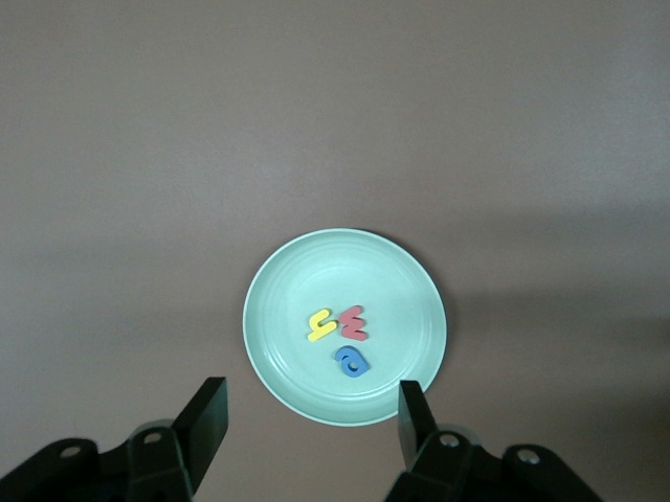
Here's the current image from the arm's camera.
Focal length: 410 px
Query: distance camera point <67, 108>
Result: 17 inches
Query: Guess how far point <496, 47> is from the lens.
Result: 14 inches
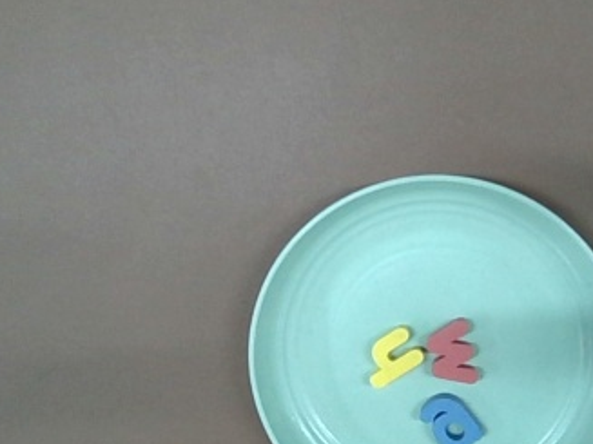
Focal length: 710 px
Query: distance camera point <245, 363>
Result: 16 inches
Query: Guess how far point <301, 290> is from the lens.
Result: 15 inches
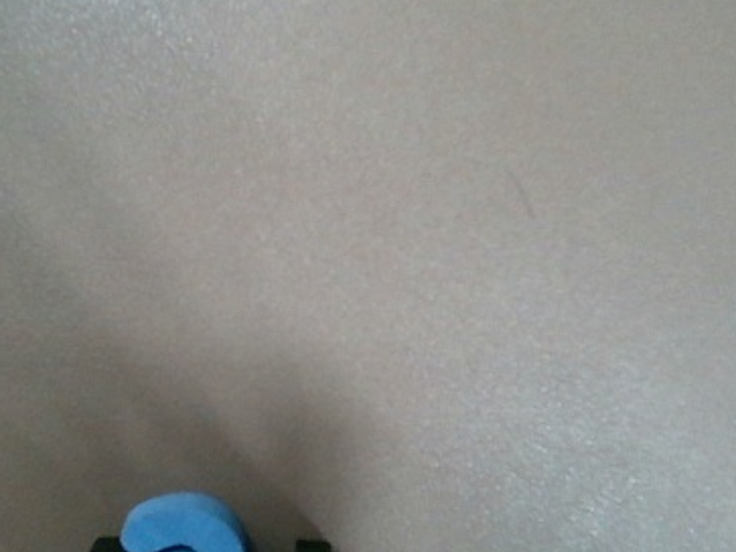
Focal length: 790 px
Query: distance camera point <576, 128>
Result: 6 inches
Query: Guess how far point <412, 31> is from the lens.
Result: 6 inches
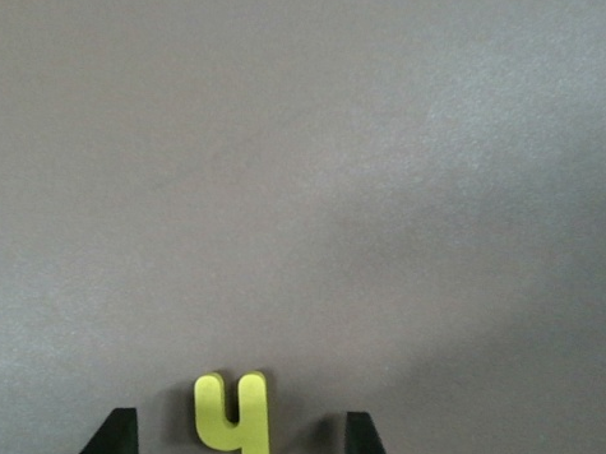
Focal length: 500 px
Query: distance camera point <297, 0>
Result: 7 inches
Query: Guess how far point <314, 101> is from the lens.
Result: 7 inches
